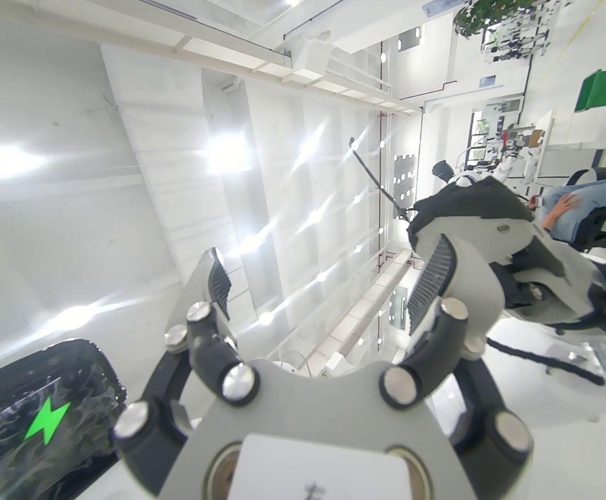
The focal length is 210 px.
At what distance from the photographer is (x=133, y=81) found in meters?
2.133

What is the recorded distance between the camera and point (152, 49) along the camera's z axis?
6.439 ft

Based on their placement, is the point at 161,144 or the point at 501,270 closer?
the point at 501,270

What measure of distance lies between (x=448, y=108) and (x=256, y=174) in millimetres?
5716

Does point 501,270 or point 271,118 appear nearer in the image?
point 501,270

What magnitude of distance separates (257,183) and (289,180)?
841 mm

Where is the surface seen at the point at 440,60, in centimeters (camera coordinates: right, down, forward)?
(312.1, -453.8, 554.2)

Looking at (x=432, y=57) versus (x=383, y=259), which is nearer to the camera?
(x=432, y=57)

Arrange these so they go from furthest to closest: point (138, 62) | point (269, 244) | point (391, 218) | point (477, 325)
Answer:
point (391, 218) → point (269, 244) → point (138, 62) → point (477, 325)

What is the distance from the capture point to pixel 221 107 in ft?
11.147

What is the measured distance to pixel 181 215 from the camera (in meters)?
2.715

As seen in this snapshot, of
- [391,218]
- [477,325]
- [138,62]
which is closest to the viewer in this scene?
[477,325]

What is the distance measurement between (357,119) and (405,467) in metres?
6.876

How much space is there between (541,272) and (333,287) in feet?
20.345

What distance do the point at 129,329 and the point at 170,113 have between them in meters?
2.907

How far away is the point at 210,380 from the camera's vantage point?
0.209 feet

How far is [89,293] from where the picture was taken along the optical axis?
7.825 feet

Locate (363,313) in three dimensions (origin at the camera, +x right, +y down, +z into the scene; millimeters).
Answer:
(1311, 2466, 6476)

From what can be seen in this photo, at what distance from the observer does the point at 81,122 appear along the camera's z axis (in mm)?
2171

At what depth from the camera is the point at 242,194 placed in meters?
3.879

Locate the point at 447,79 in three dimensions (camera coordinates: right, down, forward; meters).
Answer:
(3.338, -4.074, 5.569)

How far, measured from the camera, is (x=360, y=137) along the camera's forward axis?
617.0 centimetres

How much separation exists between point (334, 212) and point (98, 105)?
178.58 inches
